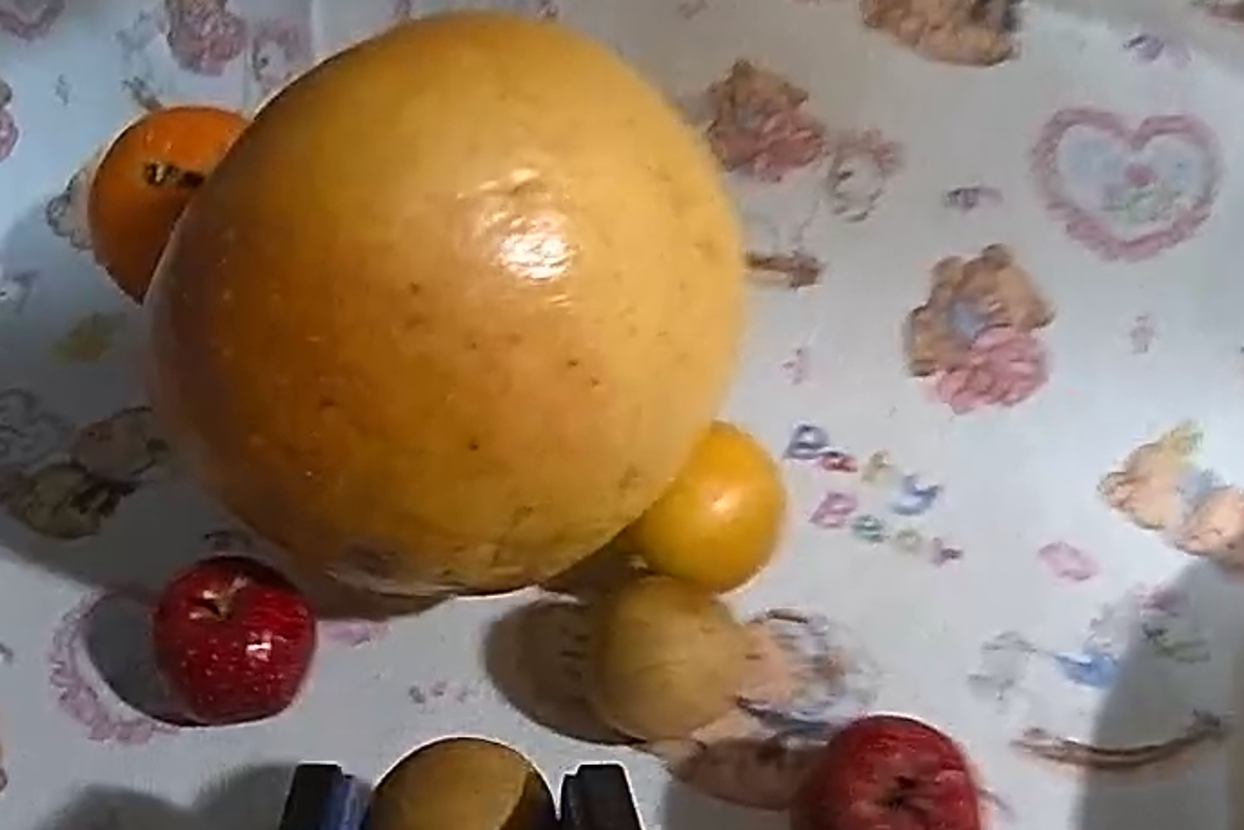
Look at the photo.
In this wrist-camera shot, is the big yellow pomelo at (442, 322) to the right or the left of the teddy-print tabletop cloth at (1208, 133)?
left

If the teddy-print tabletop cloth at (1208, 133) had to go to where the brown fruit at (462, 829) is, what would the move be in the camera's left/right, up/down and forward/back directions? I need it in centimetres. No need to be exact. Positive means left and down and forward.
14, 10, -4

Would the big yellow pomelo be too wide for fingers opened to 5 centimetres?
yes

To be placed on the big yellow pomelo, does the small yellow fruit at (714, 525) have to go down or up in the frame?
up

Is the big yellow pomelo to the right of the small yellow fruit at (714, 525) or to the left of it, in the image?
left

